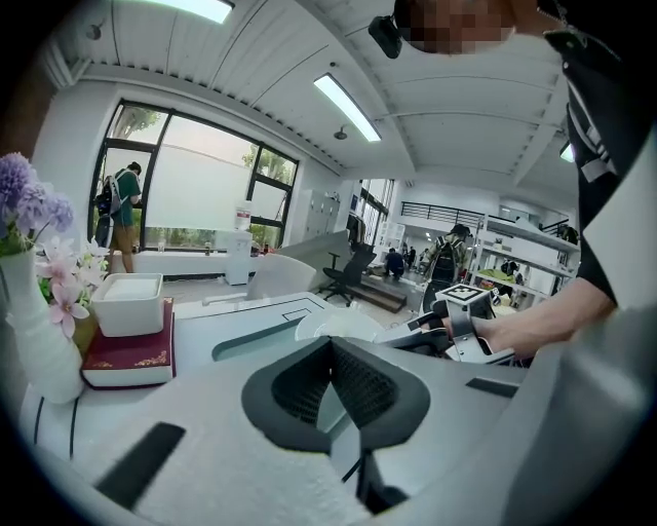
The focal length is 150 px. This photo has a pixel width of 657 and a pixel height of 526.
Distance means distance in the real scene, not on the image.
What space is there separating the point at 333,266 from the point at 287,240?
1197 mm

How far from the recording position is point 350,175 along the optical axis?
3.655 metres

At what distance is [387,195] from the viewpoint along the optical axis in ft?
16.868

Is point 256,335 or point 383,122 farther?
point 383,122

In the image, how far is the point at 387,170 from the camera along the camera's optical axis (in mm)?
3020

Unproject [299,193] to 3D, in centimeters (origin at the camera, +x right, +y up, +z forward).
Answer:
(-60.9, 141.3, 303.3)

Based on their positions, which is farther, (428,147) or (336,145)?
(336,145)

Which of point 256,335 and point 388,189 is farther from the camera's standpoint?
point 388,189

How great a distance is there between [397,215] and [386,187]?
111.1cm

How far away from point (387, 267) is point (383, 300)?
62.36 inches

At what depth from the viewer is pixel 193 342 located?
234 millimetres

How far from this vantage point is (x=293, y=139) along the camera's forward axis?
2.483 metres

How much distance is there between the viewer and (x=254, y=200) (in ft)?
9.067

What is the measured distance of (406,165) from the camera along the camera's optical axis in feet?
9.096

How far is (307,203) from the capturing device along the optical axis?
289.5 cm

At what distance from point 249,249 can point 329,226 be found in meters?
1.818

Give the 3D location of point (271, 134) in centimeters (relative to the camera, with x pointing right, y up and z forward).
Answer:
(-103.8, 232.7, 225.8)

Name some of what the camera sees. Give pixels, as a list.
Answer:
- plate (333, 324)
